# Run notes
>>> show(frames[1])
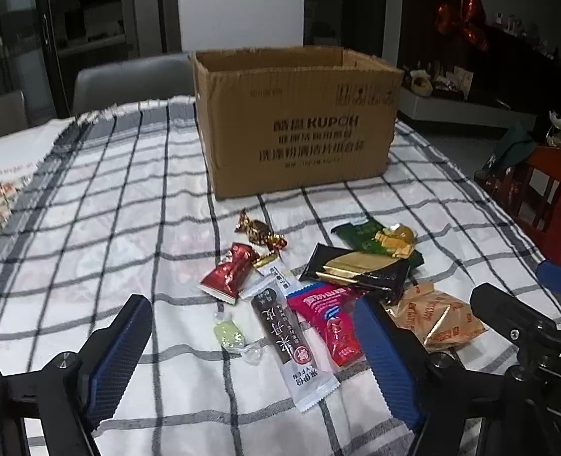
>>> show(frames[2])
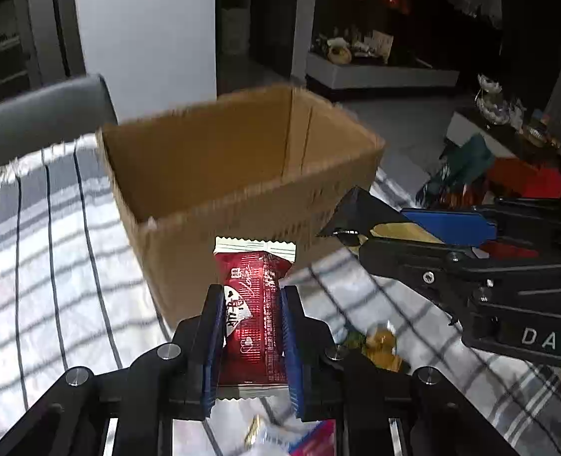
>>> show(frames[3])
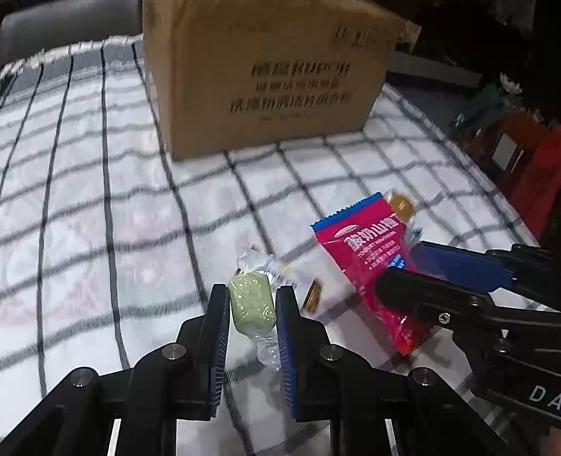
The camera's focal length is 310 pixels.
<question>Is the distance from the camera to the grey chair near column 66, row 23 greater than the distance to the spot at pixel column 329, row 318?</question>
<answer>yes</answer>
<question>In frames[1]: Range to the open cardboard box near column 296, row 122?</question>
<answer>0.315m</answer>
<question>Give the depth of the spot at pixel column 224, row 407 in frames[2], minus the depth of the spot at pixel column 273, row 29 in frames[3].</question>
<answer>0.038m</answer>
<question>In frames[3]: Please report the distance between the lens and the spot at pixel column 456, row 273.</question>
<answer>0.142m</answer>
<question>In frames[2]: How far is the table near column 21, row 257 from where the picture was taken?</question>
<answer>0.305m</answer>
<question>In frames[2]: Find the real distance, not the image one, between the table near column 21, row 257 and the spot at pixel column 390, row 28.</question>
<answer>2.989m</answer>
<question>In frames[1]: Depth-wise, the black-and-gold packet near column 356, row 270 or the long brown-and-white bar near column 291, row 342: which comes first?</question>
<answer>the long brown-and-white bar</answer>
